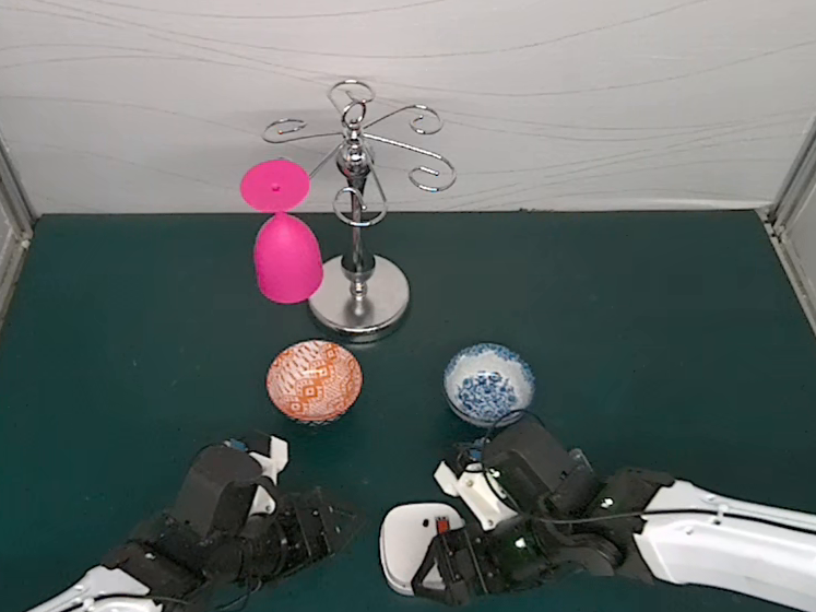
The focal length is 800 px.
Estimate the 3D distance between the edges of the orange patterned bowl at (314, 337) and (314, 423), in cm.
10.9
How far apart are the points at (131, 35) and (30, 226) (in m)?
0.384
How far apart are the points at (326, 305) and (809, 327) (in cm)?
67.5
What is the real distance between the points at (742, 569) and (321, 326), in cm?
65.4
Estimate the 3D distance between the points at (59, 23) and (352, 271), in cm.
48.1
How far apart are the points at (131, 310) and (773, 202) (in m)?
0.986
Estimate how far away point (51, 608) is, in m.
0.549
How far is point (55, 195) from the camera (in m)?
1.213
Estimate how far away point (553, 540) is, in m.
0.662
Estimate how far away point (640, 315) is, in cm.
112.3
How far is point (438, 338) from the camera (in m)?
1.093
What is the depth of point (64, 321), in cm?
110.6
